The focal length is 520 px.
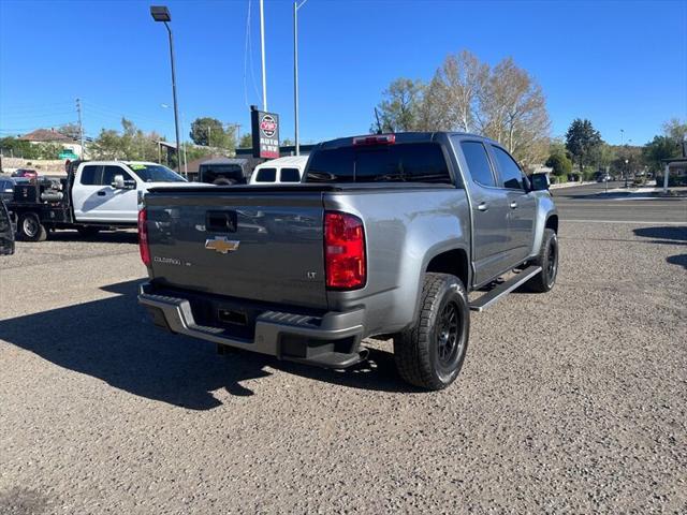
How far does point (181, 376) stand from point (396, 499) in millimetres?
2282

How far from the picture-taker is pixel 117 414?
11.7ft

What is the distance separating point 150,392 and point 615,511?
10.3 ft

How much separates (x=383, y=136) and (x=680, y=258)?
7302 millimetres

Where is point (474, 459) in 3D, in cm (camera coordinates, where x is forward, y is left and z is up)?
(291, -74, -114)

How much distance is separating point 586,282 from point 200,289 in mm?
5874

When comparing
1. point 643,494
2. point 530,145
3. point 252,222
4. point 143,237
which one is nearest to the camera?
point 643,494

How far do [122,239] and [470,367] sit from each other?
1171cm

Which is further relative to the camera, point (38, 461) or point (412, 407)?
point (412, 407)

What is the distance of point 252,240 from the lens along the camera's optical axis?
3201 mm

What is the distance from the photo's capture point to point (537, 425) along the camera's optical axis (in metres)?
3.27

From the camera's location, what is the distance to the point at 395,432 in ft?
10.6

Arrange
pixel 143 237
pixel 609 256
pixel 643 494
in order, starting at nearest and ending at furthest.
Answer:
1. pixel 643 494
2. pixel 143 237
3. pixel 609 256

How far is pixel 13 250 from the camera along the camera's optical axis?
10.9 meters

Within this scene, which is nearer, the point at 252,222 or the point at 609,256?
the point at 252,222

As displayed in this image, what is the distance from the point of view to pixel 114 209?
1255 centimetres

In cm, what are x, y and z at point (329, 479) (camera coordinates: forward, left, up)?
(277, 8, -119)

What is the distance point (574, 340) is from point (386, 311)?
260 cm

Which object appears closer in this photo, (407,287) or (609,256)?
(407,287)

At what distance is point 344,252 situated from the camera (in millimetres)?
2898

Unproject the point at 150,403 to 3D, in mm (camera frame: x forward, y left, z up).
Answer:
(3717, 1387, -1055)

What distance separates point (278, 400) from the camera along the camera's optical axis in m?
3.75

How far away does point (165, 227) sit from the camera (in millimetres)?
3723
